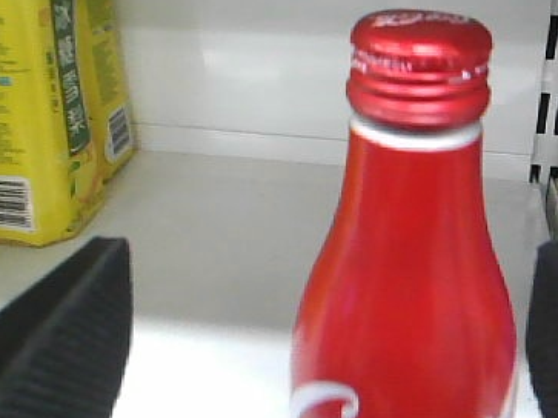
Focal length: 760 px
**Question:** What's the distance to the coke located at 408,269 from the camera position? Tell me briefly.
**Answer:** The coke located at 408,269 sits 0.147 m from the camera.

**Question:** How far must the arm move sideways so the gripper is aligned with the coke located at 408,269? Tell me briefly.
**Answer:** Measured left/right from the fingertips, the coke located at 408,269 sits 0.013 m to the right.

